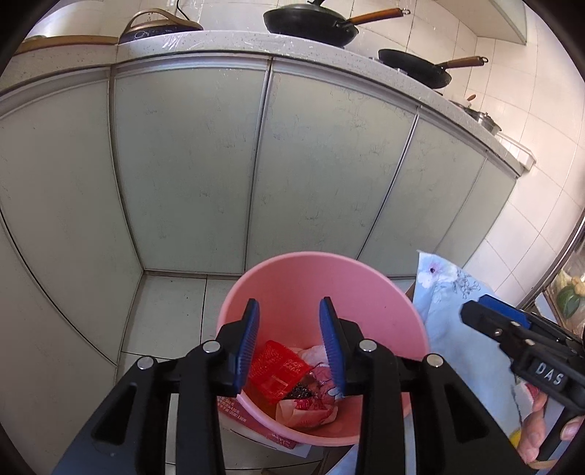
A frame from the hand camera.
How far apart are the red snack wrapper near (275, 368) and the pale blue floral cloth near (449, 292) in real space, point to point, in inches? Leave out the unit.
11.5
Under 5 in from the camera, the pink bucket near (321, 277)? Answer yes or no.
No
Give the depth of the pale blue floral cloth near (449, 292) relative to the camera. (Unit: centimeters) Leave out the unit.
28.1
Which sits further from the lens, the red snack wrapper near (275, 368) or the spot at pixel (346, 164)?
spot at pixel (346, 164)
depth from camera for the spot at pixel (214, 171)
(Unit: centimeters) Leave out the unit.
51.0
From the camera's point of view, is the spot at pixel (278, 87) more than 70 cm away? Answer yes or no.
No
